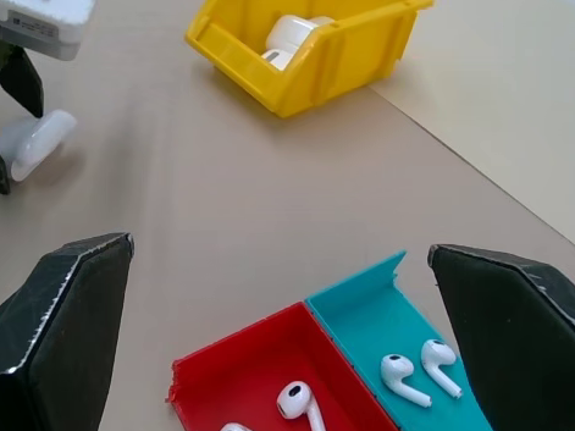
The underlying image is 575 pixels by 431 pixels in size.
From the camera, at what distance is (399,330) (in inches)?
10.81

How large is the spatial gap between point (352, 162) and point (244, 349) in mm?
182

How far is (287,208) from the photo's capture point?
0.327 m

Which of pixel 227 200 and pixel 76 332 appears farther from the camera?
pixel 227 200

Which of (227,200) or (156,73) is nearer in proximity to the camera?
(227,200)

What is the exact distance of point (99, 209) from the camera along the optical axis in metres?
0.303

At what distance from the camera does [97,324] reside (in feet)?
0.250

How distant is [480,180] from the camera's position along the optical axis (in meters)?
0.376

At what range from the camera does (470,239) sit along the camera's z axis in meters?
0.331

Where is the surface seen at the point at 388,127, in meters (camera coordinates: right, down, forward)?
(0.083, -0.072, 0.407)

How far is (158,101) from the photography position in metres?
0.388

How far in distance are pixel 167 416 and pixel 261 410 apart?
1.75 inches

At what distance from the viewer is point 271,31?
0.450m

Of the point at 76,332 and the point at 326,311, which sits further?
the point at 326,311

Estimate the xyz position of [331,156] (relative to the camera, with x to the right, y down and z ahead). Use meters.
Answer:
(0.032, -0.044, 0.370)

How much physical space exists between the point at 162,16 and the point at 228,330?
0.365 meters

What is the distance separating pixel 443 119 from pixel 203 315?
0.912ft

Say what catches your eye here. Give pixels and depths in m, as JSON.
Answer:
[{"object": "flat red tray", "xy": [269, 390], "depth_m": 0.237}]
